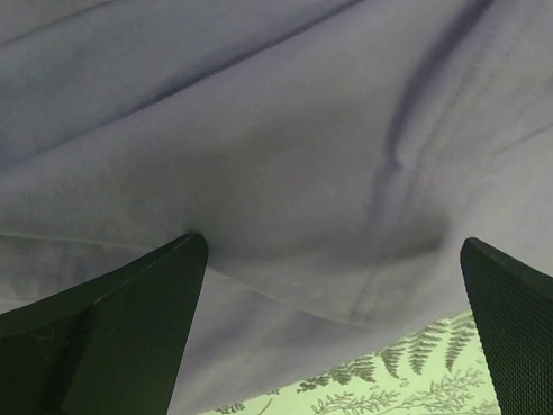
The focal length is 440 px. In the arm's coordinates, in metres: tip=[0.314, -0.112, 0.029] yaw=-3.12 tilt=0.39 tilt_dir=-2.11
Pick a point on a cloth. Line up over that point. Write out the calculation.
Cloth: pixel (319, 87)
Going straight down, the gripper lands at: (325, 233)
Offset right in the image ≈ -0.002 m
Offset up in the image ≈ 0.053 m
Image right, in the arm's axes = (cos(yaw), sin(yaw)) = (cos(-3.12), sin(-3.12)) = (-1.000, -0.022)
Image up, in the arm's axes = (-sin(yaw), cos(yaw)) = (0.022, -1.000)
Move = offset right * image right + offset up * image up = -0.002 * (-1.000, -0.022) + 0.053 * (0.022, -1.000) = (0.003, -0.053) m
Target = tip + move = (0.314, -0.112) + (0.003, -0.053) = (0.317, -0.165) m
Length of the move = sqrt(0.003^2 + (-0.053)^2) = 0.053 m
Lined up to begin with (within 0.02 m)? 0.053 >= 0.02, so no
